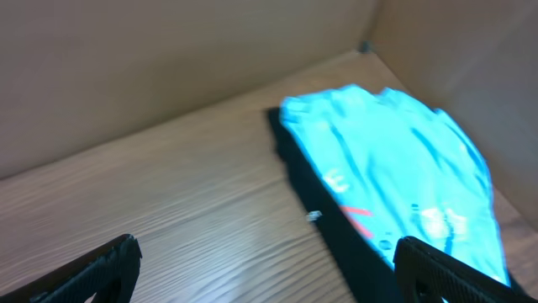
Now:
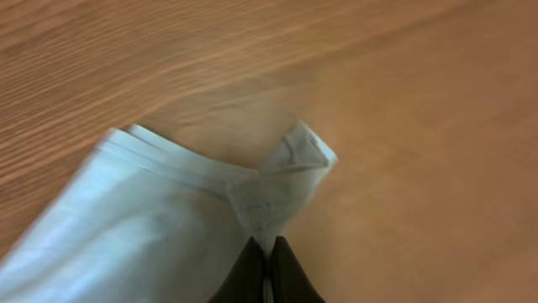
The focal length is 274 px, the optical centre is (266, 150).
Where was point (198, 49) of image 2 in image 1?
[55, 246]
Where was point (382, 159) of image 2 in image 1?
out of view
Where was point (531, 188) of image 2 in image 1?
out of view
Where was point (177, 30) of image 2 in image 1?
[47, 236]
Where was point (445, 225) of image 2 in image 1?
out of view
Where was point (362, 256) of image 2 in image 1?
out of view
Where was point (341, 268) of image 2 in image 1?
out of view
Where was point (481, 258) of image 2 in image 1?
out of view
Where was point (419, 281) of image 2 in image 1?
out of view
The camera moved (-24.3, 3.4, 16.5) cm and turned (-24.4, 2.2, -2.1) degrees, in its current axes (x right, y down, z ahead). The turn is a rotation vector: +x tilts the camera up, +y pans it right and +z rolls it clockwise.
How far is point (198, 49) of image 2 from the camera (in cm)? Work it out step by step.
Same point in image 1: (55, 246)
Lens distortion: small
Without the rotation = (55, 246) rotated by (24.4, -2.2, 2.1) degrees = (47, 119)
Shift in x = 47 − 198 = -151 px
Pixels from centre = 47 − 266 = -219 px
Depth = (focal length × move right − pixels from centre × move ahead) / shift = (274 × (-24.3) − (-219) × 16.5) / (-151) = (-6658.2 − (-3613.5)) / (-151) = -3044.7 / (-151) = 20.2 cm
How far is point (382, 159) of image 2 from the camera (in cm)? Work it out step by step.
Same point in image 1: out of view, so can't triangulate
Depth ≈ 20.4 cm
